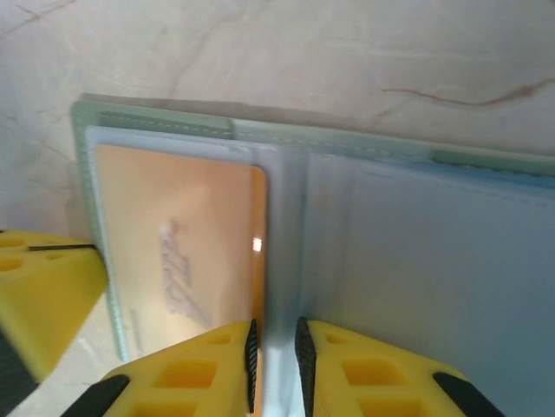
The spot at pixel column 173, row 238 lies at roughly 4.2 in from the camera.
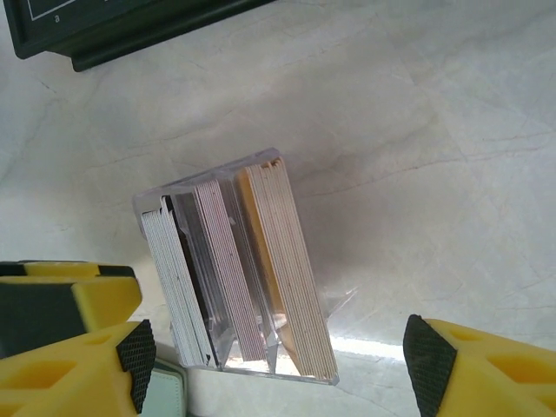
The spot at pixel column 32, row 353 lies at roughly 2.8 in from the camera.
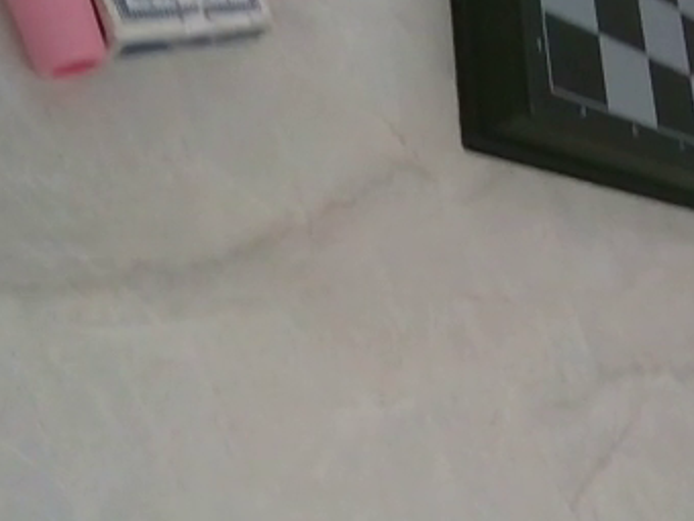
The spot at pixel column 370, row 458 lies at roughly 11.8 in from the camera.
